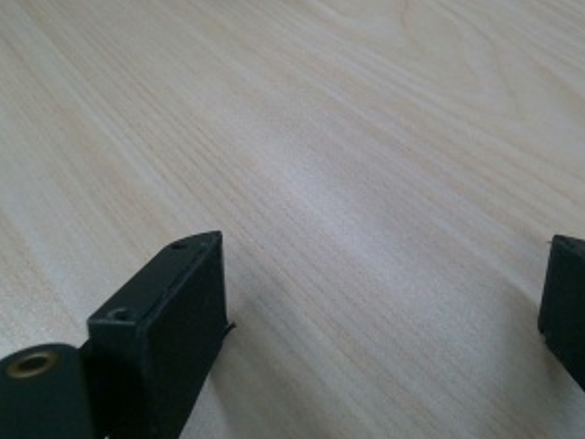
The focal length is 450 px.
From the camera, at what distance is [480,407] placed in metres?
0.091

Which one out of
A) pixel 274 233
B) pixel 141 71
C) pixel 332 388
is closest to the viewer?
pixel 332 388

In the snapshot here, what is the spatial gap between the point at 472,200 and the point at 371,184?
28mm

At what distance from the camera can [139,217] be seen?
0.403ft

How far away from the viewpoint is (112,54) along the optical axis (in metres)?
0.158

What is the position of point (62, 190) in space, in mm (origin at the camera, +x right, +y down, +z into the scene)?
(-62, -8, 130)

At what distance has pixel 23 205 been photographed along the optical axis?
12.8 cm

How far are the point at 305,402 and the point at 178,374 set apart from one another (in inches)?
1.38

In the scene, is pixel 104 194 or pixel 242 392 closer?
pixel 242 392

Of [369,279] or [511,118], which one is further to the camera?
[511,118]

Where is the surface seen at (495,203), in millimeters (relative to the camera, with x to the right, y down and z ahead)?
(55, -4, 116)

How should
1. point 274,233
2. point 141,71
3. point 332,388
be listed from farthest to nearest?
point 141,71 → point 274,233 → point 332,388

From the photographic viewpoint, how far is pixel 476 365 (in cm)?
9.5

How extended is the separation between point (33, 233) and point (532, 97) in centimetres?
14.9

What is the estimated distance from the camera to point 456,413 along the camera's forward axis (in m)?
0.091

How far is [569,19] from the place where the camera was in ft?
0.496

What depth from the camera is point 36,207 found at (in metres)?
0.128

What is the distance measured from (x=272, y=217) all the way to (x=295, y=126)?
0.105 ft

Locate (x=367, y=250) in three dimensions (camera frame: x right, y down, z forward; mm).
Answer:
(19, 8, 112)

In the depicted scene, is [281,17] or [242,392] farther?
[281,17]

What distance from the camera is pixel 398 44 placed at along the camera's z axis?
15.1 cm

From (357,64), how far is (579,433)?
120 mm

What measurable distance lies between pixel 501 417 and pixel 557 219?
0.054 metres
